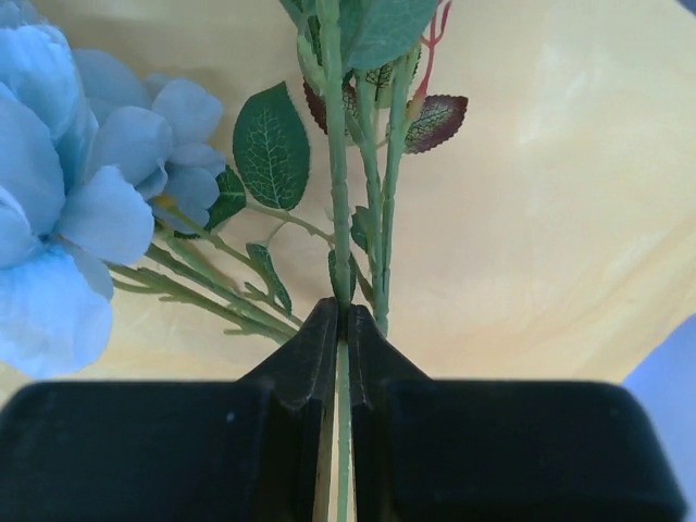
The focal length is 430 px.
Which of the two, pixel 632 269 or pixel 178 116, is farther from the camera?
pixel 632 269

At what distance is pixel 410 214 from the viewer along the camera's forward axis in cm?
22.0

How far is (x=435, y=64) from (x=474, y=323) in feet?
0.54

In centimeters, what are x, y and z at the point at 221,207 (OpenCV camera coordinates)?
(-4.9, -2.0, 16.2)

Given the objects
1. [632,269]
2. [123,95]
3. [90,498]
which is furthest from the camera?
[632,269]

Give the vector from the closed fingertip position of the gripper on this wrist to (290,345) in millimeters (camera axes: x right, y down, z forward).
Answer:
(-11, 2, -49)

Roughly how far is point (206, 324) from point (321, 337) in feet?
0.40

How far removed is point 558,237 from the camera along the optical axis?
0.26 meters

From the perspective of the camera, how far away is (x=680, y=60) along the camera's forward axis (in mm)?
210

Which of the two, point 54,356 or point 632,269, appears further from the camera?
point 632,269

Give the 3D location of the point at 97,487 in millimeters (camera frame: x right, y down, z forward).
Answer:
(-18, 16, 29)

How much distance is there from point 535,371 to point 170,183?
30.5cm

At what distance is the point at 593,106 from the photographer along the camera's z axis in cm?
22.0

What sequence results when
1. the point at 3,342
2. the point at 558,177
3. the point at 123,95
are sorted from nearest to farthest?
1. the point at 3,342
2. the point at 123,95
3. the point at 558,177

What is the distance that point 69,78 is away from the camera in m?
0.10

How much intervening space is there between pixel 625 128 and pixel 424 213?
0.392 feet

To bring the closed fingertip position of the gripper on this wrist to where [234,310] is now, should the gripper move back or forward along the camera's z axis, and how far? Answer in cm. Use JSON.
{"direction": "forward", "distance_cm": 5.7}

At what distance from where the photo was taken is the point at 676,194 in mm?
255

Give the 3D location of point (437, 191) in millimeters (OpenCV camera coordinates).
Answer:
(45, -35, 219)

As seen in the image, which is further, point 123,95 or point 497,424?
point 123,95

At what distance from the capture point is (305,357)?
0.305 feet

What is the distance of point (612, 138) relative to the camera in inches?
9.05

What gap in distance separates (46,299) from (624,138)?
0.879 feet

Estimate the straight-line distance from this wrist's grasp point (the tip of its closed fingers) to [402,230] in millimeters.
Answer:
86

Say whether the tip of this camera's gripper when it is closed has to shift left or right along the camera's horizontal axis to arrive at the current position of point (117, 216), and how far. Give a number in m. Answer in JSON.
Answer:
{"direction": "left", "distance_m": 0.051}

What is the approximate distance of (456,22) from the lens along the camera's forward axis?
7.11 inches
